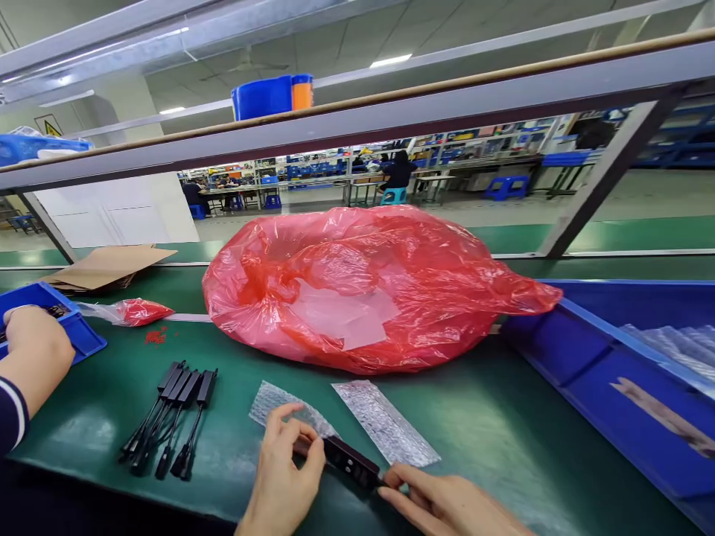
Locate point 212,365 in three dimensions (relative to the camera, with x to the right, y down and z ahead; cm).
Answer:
(-29.0, 28.8, 43.5)

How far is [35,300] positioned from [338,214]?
1.063 m

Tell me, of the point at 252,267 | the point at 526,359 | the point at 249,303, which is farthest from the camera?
the point at 526,359

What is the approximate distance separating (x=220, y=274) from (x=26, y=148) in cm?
68.3

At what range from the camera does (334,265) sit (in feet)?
1.527

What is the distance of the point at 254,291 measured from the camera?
460 mm

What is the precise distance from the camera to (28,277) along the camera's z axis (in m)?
0.635

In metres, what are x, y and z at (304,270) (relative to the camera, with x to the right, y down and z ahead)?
(-0.103, 0.006, 0.508)

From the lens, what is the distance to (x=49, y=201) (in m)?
1.260

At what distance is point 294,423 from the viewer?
314mm

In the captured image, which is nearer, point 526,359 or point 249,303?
point 249,303

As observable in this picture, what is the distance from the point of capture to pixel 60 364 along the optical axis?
20.1cm

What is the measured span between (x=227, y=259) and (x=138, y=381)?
1.491 ft

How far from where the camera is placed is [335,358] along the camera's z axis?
461mm

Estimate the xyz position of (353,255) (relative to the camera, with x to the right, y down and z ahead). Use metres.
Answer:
(-0.008, -0.030, 0.470)

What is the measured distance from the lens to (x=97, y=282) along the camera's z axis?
0.558m

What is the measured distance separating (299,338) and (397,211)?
0.565 metres

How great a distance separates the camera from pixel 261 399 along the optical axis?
381 millimetres

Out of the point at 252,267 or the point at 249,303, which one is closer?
the point at 252,267

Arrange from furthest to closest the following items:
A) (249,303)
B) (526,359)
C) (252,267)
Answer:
(526,359) → (249,303) → (252,267)

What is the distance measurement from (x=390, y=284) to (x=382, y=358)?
0.189 metres

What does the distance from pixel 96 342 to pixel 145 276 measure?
2.545 ft

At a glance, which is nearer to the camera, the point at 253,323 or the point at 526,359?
the point at 253,323
